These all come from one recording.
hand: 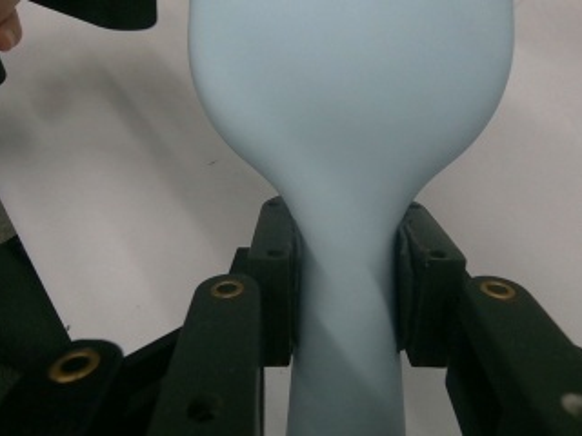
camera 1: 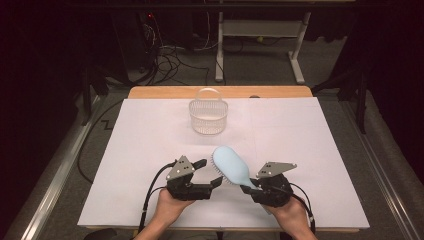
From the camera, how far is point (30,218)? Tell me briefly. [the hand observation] Estimated at 20 cm.
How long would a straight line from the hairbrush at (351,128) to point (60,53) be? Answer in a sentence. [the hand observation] That's roughly 26 cm.
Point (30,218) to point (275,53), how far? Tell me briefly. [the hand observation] About 18 cm apart.
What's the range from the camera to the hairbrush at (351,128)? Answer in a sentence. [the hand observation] The camera is 7 cm from the hairbrush at (351,128).
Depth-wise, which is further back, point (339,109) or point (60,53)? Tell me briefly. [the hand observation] Point (60,53), I'd say.
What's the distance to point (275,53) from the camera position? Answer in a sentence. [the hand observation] That's 7 cm.
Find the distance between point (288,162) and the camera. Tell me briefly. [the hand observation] 8 cm.
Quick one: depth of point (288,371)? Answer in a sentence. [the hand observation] The camera is 15 cm from point (288,371).
